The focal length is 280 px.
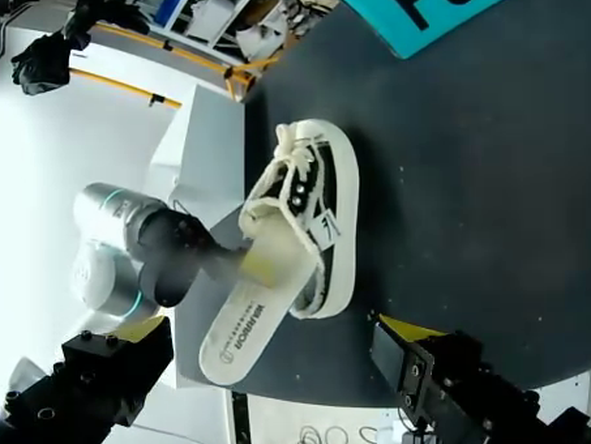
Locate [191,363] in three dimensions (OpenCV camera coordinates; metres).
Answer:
(-0.257, 0.357, 0.592)

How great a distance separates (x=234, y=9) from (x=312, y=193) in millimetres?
2180

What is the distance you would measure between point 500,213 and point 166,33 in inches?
100.35

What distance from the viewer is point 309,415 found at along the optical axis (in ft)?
3.807

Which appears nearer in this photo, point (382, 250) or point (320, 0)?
point (382, 250)

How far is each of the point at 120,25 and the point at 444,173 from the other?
2.264m

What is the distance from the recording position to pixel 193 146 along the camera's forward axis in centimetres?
49.6

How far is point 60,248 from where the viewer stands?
1112 millimetres

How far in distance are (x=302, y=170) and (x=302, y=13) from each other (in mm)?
1660

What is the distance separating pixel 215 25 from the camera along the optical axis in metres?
1.775

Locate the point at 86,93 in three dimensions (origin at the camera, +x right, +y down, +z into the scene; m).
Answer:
(-1.468, -0.937, 1.390)

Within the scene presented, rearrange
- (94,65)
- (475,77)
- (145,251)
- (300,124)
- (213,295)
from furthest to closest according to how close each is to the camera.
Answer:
1. (94,65)
2. (213,295)
3. (300,124)
4. (145,251)
5. (475,77)

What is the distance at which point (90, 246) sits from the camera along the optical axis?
0.338m

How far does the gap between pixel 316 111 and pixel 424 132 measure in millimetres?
208

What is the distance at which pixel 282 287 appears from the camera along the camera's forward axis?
275 mm

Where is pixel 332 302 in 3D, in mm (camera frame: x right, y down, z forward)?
(40, 85, 285)

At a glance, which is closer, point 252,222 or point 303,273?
point 303,273

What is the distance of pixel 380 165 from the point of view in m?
0.313

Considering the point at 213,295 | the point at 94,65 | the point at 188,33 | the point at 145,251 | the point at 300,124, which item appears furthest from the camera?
the point at 188,33

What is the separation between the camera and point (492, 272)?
0.193 metres

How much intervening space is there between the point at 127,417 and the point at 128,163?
183.4cm

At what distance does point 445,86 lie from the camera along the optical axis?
25.7 cm

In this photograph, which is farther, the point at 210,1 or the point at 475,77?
the point at 210,1
